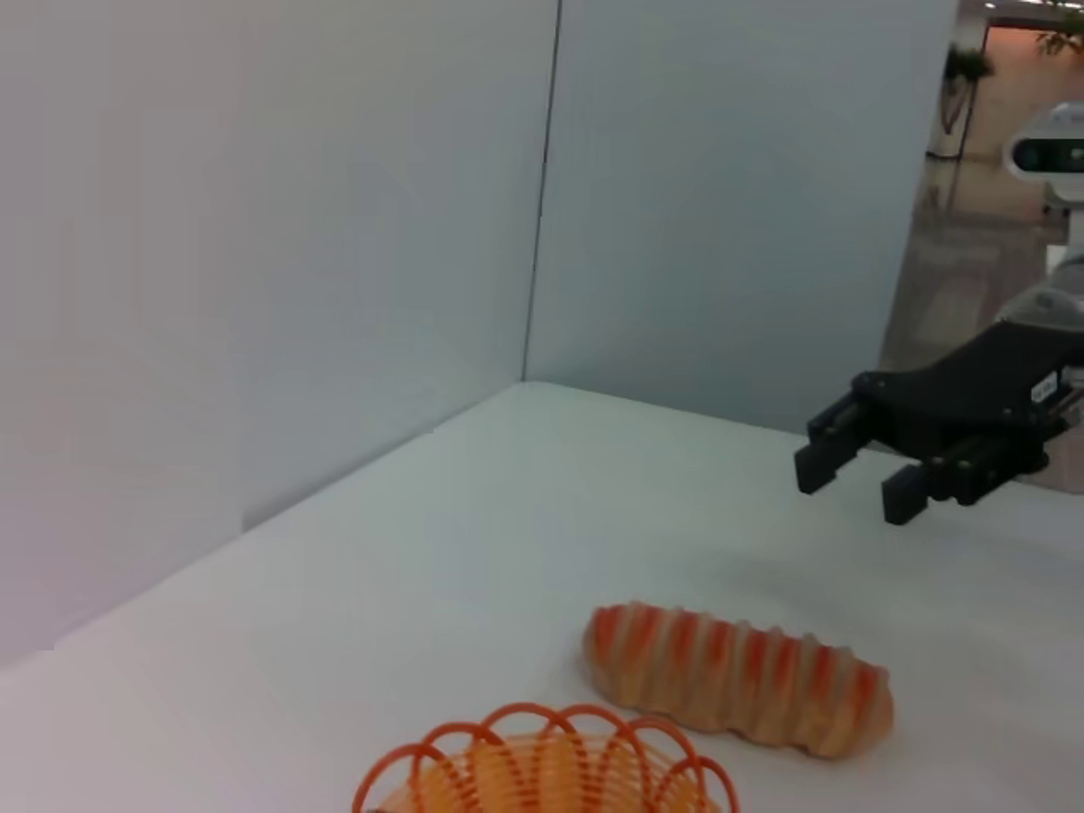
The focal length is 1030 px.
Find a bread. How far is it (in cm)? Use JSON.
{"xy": [741, 680], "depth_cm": 45.3}
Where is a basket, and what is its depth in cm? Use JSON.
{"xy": [539, 768], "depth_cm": 38.5}
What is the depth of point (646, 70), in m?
0.84
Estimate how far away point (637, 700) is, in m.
0.47
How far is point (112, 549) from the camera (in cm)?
51.8
